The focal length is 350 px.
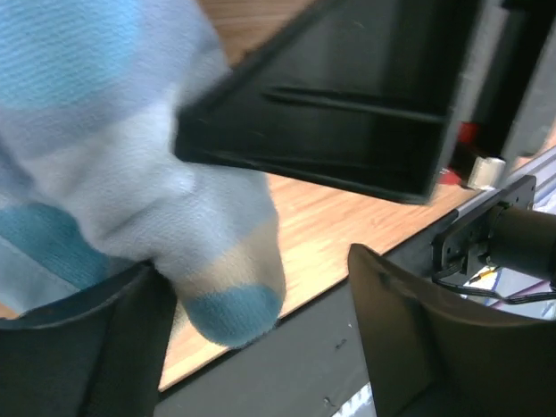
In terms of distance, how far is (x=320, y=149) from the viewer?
0.106 meters

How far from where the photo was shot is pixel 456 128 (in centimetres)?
8.6

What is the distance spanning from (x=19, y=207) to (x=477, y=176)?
0.139m

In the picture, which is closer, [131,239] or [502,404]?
[502,404]

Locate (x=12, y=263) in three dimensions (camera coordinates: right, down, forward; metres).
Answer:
(-0.089, 0.018, 0.115)

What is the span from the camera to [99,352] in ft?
0.247

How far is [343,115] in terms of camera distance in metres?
0.100

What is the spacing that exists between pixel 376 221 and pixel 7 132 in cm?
22.4

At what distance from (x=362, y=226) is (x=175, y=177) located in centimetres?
17.5

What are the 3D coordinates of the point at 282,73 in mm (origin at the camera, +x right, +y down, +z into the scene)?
(1, -37, 96)

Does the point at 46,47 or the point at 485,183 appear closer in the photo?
the point at 46,47

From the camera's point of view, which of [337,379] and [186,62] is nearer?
[186,62]

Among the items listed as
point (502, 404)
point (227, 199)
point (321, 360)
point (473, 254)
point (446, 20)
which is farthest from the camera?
point (473, 254)

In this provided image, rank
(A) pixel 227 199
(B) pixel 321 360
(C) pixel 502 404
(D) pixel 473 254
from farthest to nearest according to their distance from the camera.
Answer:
1. (D) pixel 473 254
2. (B) pixel 321 360
3. (A) pixel 227 199
4. (C) pixel 502 404

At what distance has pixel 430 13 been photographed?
87 millimetres

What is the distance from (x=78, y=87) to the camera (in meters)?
0.074

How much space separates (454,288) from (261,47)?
0.983 feet

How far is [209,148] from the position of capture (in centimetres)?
10.7

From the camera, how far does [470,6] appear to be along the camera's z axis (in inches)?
3.01

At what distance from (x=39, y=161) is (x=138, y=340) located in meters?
0.054

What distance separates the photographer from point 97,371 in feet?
0.246

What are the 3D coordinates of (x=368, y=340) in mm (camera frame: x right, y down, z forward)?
(31, 46, 122)

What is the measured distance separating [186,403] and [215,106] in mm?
162
